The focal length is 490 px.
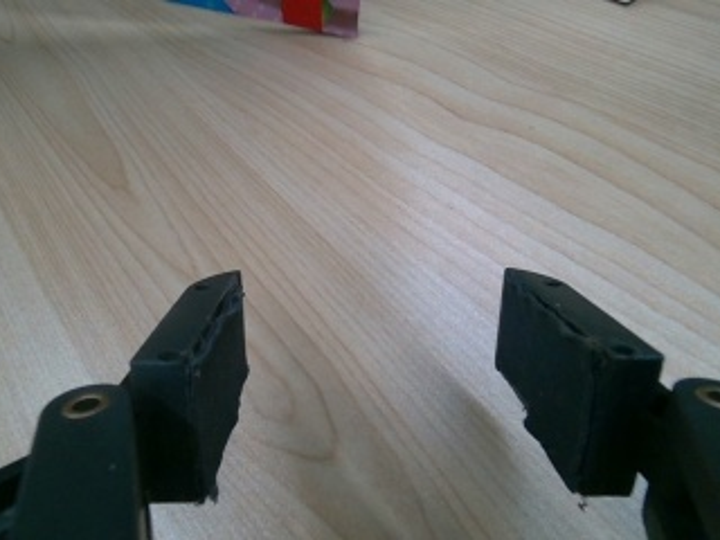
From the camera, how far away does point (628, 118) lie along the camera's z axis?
0.17 meters

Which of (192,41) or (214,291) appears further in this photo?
(192,41)

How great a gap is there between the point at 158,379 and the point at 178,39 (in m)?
0.21

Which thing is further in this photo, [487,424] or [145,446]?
[487,424]

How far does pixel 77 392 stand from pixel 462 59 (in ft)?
0.60

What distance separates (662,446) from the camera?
0.215 ft

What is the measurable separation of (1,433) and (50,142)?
118 mm

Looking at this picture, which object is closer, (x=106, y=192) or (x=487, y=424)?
(x=487, y=424)

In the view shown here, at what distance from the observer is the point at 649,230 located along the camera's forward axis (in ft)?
0.47

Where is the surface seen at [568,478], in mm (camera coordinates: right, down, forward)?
(31, 31, 75)

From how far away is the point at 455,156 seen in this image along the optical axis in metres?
0.17

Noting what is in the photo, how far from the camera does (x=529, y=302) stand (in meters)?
0.08

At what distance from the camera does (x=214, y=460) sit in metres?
0.07

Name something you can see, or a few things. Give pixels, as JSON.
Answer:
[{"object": "book", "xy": [307, 12]}]

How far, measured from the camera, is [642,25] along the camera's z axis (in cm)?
19.9

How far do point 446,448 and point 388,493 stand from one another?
0.02 m

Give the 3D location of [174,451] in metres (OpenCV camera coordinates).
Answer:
(-0.025, 0.025, 0.065)

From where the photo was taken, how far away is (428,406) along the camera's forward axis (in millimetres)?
120
